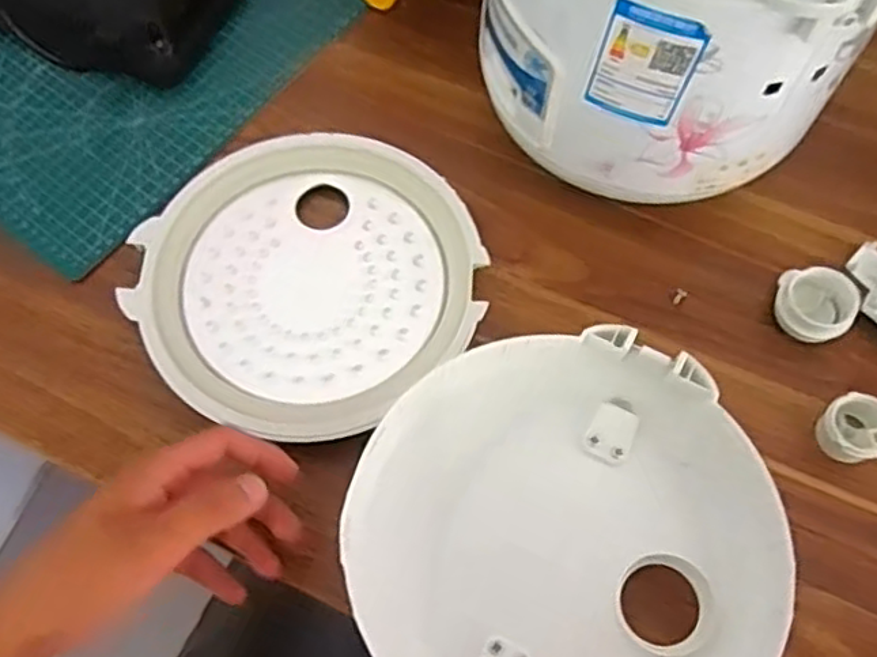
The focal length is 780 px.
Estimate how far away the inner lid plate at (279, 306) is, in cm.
46.8
